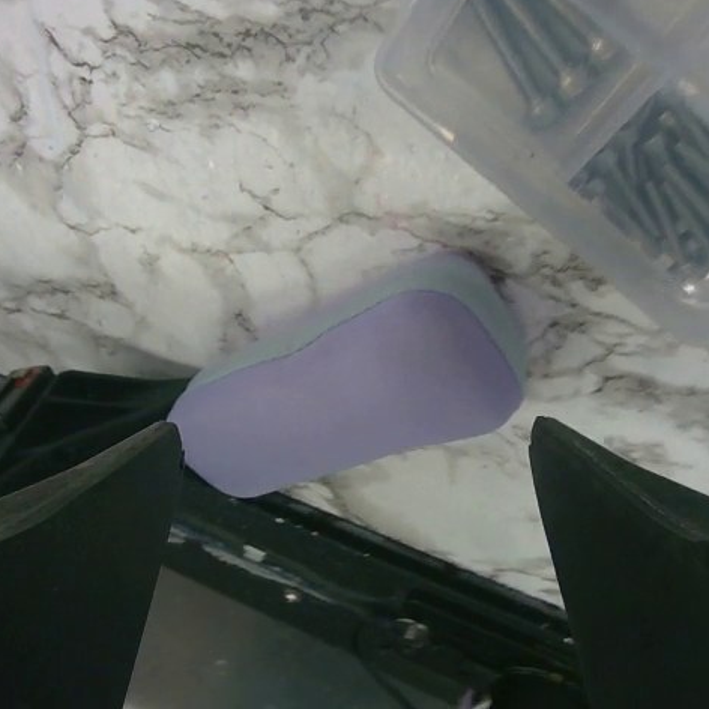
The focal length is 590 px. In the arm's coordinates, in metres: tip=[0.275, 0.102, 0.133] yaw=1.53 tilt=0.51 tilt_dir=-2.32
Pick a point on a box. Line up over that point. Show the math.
Box: pixel (616, 125)
Spot straight below the gripper: (450, 296)
Gap right in the image ≈ 0.045 m
Gap up in the image ≈ 0.058 m
Image right, in the arm's axes = (cos(yaw), sin(yaw)) = (cos(1.53), sin(1.53)) = (0.041, 0.999)
Image up, in the arm's axes = (-sin(yaw), cos(yaw)) = (-0.999, 0.041)
Move = gap right × image right + gap up × image up = 0.045 × (0.041, 0.999) + 0.058 × (-0.999, 0.041) = (-0.056, 0.047) m
Goal = tip + move = (0.275, 0.102) + (-0.056, 0.047) = (0.219, 0.149) m
Length of the move = √((-0.056)² + 0.047²) = 0.073 m
Lined up before the move (within 0.02 m)? 0.073 ≥ 0.02, so no
